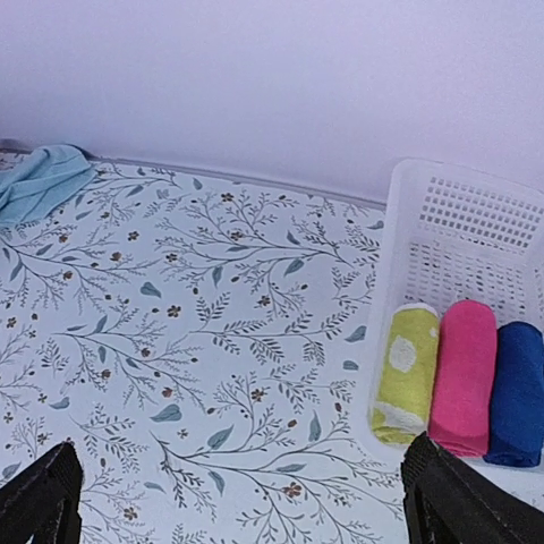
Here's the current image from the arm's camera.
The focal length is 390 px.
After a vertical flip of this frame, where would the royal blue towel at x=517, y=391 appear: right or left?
right
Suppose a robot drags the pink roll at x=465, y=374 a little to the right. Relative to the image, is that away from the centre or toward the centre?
away from the centre
